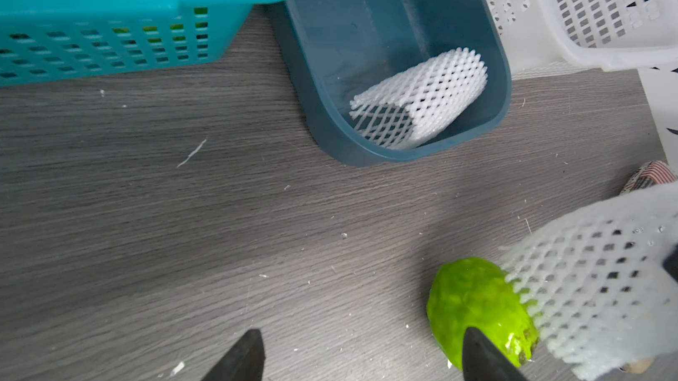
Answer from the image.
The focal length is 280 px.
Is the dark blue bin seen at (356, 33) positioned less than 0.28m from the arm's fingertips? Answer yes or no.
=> Yes
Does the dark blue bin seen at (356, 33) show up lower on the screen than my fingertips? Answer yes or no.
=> No
